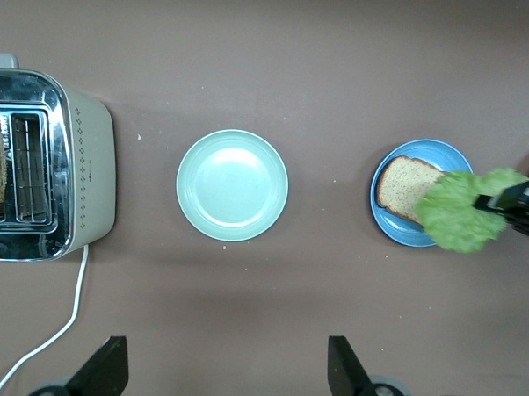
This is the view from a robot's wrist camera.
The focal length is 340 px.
How much lateral travel brings the tool tip in line with the toaster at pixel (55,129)? Report lengths in centimeters. Number only. Positive means left. 24.0
My hand camera: how far up or down to the toaster from my aim? Report lengths in centimeters. Number only. Count up as positive. 14.7
